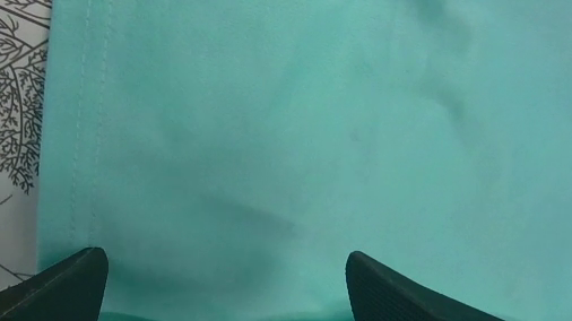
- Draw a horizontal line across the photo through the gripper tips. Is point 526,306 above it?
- no
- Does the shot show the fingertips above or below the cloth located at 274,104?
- below
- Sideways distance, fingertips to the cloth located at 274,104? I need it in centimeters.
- right 1.9cm
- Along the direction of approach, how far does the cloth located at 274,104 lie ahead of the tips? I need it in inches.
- 2.0in
